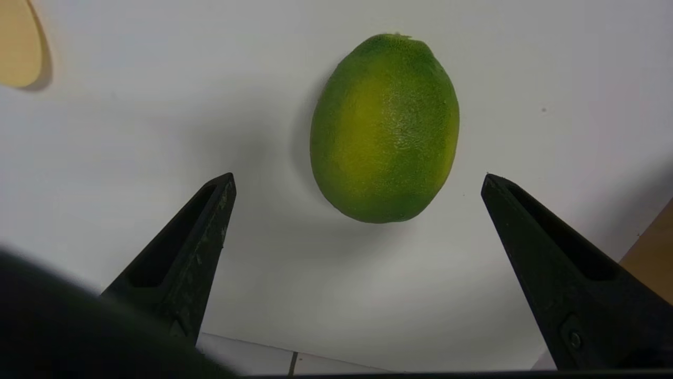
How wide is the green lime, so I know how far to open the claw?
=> ~62 millimetres
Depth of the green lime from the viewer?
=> ~129 millimetres
